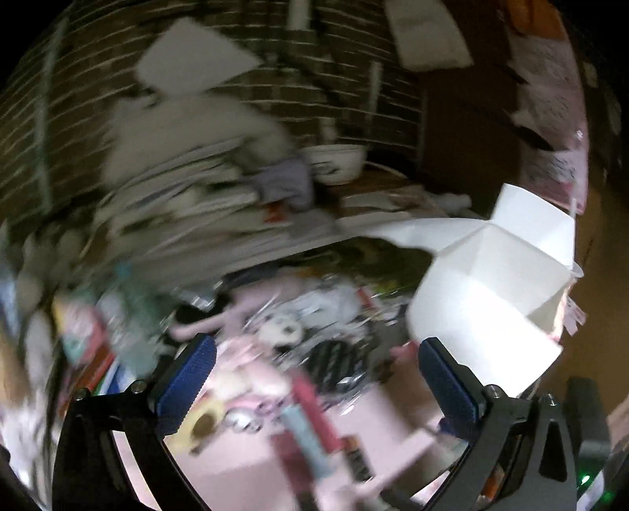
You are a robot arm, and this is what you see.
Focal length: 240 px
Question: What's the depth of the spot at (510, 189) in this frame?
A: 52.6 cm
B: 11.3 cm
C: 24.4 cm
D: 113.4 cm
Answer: C: 24.4 cm

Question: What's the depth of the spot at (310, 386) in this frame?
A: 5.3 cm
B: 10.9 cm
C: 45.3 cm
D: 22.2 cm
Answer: D: 22.2 cm

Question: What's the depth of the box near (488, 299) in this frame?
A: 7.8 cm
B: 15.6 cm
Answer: B: 15.6 cm

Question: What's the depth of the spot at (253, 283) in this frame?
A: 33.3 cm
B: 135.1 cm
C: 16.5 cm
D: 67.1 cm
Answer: A: 33.3 cm

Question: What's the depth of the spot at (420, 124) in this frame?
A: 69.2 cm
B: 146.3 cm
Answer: A: 69.2 cm

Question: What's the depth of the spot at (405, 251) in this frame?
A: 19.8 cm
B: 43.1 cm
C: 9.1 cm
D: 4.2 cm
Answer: B: 43.1 cm

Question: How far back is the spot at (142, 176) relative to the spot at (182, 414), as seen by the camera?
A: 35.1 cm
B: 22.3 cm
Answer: B: 22.3 cm

